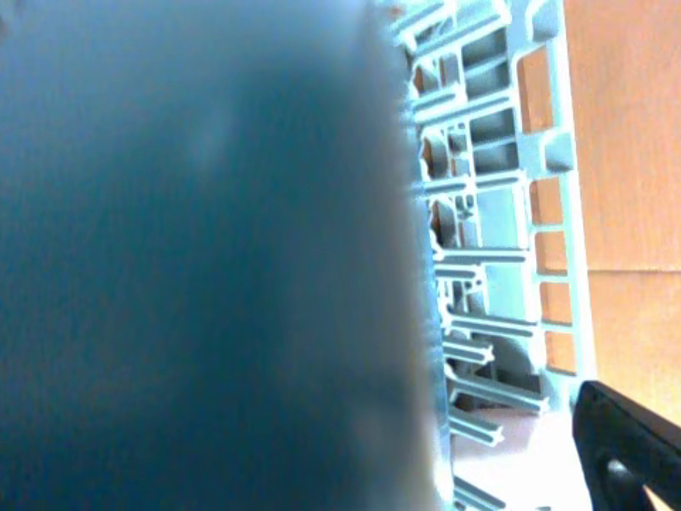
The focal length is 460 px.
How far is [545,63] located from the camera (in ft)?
1.069

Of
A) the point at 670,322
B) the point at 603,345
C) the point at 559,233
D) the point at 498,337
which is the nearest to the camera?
the point at 559,233

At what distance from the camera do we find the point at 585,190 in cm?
42.7

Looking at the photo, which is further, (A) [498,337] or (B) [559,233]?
(A) [498,337]

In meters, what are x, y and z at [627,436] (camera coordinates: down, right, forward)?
(0.029, 0.046, 0.072)

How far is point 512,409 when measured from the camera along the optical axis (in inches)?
14.10

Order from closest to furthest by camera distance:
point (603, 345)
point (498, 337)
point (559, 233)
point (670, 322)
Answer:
point (559, 233) → point (498, 337) → point (670, 322) → point (603, 345)

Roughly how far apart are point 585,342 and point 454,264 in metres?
0.114

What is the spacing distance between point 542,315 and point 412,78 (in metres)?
0.207

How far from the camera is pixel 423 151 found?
348 mm

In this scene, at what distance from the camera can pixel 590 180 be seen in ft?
1.384

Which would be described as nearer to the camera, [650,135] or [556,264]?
[556,264]

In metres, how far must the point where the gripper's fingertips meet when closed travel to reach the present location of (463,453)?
0.288

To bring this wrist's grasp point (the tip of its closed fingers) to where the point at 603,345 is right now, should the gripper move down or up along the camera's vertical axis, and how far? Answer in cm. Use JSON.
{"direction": "down", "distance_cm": 5.4}

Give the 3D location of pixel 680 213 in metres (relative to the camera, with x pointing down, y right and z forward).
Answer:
(-0.035, 0.283, 0.368)

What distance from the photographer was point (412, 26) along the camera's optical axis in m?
0.323

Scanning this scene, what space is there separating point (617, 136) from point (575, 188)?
0.385ft

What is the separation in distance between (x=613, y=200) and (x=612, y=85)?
0.332 ft

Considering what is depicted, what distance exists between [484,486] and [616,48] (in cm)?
37.7

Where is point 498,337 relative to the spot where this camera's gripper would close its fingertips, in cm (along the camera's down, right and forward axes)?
(3.1, 12.4, 27.1)

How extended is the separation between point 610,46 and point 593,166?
0.341ft

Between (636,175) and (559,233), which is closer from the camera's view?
(559,233)

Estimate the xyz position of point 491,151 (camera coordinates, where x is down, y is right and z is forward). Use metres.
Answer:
(-0.080, 0.116, 0.347)

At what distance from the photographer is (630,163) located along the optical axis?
391 mm

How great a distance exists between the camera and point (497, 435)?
34.9 centimetres

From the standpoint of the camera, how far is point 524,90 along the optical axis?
337 mm
